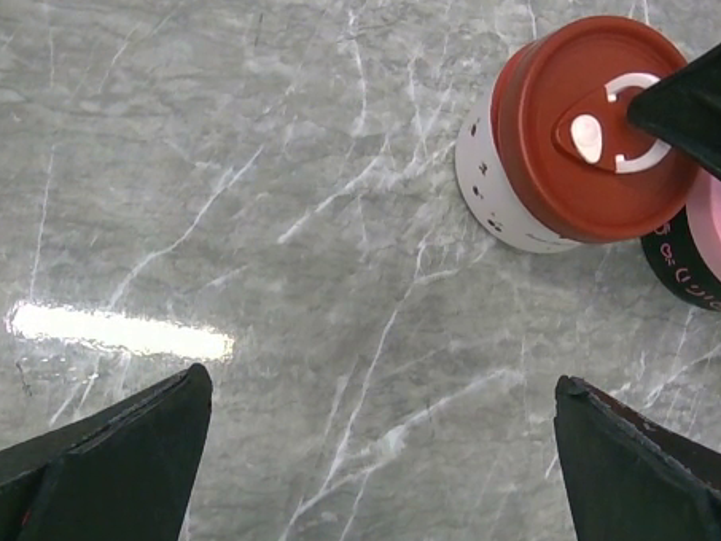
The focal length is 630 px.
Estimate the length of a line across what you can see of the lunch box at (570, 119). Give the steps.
Real size ≈ 10.4 cm
Edge pixels: (560, 29), (585, 242)
Size in pixels = √((585 - 560)² + (242 - 29)²) = 214 px
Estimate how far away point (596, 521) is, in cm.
11.7
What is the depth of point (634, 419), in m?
0.11
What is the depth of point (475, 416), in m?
0.38
